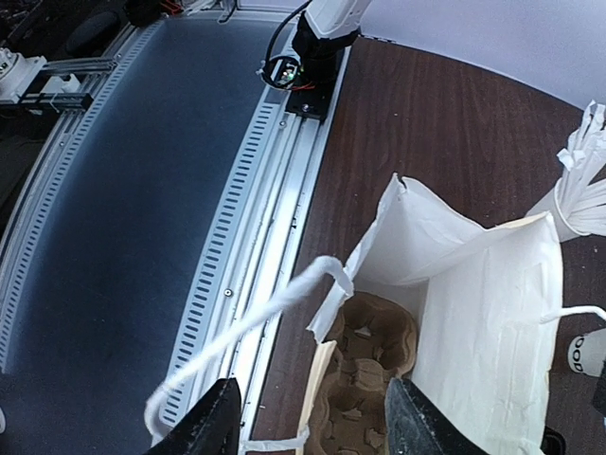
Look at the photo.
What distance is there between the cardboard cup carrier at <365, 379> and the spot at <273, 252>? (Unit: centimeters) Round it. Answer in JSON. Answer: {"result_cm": 21}
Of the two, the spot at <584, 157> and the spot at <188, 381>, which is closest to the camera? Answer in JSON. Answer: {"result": "spot at <584, 157>"}
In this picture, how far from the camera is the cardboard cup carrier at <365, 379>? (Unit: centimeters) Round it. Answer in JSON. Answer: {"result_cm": 29}
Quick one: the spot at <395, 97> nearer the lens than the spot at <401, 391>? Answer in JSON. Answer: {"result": false}
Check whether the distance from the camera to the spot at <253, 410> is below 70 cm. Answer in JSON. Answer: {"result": true}
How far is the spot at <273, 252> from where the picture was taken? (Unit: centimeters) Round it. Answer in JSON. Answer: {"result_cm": 43}
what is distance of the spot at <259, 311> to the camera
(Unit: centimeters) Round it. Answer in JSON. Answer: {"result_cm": 40}
